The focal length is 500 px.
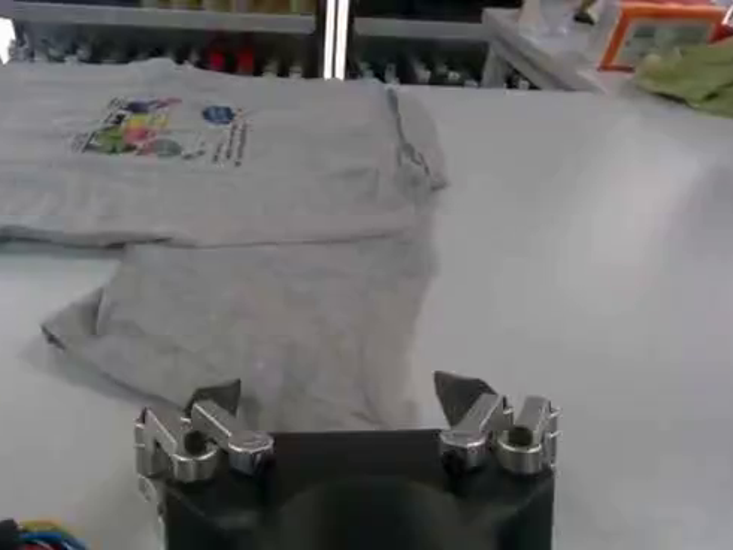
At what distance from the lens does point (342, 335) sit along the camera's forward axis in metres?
0.263

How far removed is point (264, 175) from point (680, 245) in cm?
31.8

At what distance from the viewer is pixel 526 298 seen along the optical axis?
308 millimetres

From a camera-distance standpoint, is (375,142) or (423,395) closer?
(423,395)

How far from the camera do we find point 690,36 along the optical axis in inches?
29.36

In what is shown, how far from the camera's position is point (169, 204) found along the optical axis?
34.6 centimetres

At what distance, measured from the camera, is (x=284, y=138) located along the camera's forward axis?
457 mm

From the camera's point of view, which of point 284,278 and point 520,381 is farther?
point 284,278

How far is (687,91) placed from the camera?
0.652 meters

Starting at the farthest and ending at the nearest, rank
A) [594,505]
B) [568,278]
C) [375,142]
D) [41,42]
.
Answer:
[41,42], [375,142], [568,278], [594,505]

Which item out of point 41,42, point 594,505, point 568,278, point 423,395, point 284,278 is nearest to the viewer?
point 594,505

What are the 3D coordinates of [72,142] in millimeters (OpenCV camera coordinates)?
(-256, -115, 411)

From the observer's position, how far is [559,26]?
36.84 inches

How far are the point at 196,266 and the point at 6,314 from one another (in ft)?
0.338

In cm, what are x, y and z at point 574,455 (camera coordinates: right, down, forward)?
(9.1, 7.9, 22.3)

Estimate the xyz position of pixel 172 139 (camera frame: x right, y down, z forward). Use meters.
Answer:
(-0.175, -0.121, 0.433)

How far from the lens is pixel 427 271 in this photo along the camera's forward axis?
0.319m

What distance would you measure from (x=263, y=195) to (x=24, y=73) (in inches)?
15.30

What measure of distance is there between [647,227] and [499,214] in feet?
0.376

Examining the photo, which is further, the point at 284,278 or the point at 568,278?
the point at 568,278

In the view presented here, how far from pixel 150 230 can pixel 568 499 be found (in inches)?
10.74

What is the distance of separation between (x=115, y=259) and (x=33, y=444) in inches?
5.19

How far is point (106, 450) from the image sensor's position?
196 millimetres
